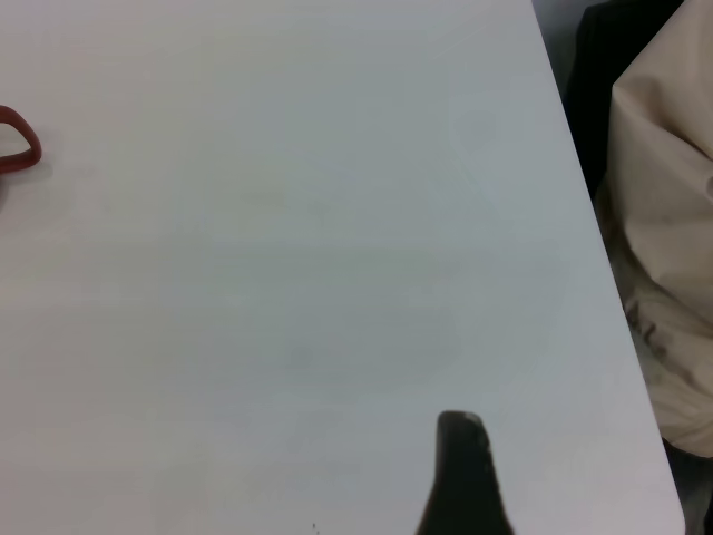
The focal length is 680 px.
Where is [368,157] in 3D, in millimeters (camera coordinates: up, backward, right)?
(101, -593, 16)

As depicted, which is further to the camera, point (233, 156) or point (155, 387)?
point (233, 156)

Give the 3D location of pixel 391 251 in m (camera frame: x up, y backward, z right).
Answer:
(0.018, -0.550, 0.034)

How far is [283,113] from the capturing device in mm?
605

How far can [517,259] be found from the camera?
56.0 centimetres

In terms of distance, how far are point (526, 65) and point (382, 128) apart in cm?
17.4

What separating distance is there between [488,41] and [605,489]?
1.429 ft

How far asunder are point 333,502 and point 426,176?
0.284m

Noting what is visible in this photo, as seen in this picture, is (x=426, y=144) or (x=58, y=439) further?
(x=426, y=144)

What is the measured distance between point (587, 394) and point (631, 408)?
3.3cm

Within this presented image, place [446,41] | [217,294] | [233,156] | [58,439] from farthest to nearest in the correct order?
[446,41] → [233,156] → [217,294] → [58,439]

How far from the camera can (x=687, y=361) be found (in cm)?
66.3

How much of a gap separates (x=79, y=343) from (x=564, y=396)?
0.354m

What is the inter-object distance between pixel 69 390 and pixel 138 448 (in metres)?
0.064

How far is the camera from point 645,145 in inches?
26.51

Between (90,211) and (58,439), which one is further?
(90,211)

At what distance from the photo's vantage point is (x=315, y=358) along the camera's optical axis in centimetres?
49.9

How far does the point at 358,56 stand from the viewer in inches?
25.57

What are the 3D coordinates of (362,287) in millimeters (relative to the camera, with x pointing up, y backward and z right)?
(-11, -531, 10)

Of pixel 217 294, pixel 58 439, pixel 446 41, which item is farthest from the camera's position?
pixel 446 41

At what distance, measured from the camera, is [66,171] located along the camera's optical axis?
0.551m

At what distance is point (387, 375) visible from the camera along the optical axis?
0.499 m

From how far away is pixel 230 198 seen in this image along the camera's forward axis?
21.90 inches
